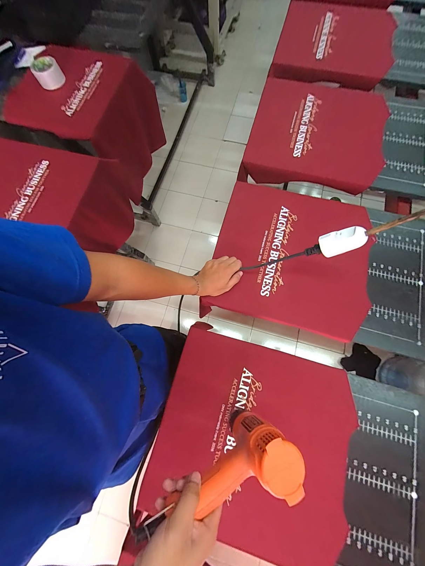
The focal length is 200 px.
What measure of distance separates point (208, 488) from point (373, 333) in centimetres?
50.8

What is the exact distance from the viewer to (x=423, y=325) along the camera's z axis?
1.661 ft

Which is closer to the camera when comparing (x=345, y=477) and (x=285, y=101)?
(x=345, y=477)

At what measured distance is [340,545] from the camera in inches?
15.79

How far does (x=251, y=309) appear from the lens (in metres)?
0.535

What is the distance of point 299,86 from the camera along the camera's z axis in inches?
28.67

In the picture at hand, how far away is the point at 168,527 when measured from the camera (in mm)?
221

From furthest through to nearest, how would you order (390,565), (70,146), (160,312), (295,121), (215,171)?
(215,171), (160,312), (70,146), (295,121), (390,565)

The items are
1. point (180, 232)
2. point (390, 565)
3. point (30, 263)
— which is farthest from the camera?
point (180, 232)

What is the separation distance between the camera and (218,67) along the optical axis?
2.004 metres

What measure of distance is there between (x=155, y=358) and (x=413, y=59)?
1415 millimetres

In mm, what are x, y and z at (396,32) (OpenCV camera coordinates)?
(739, -1010, 788)

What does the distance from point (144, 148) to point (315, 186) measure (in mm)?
920

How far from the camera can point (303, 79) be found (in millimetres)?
752

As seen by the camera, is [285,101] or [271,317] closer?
[271,317]

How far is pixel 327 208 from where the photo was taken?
1.970 feet

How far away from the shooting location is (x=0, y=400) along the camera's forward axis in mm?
166

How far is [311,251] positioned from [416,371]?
131.2 centimetres

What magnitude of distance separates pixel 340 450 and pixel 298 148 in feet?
2.809

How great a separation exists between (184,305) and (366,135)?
1212mm

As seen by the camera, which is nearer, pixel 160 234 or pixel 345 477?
pixel 345 477

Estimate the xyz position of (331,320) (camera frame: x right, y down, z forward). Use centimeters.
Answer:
(31.5, 10.0, 51.9)

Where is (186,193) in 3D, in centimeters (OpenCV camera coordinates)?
(-24.0, -81.1, 178.1)
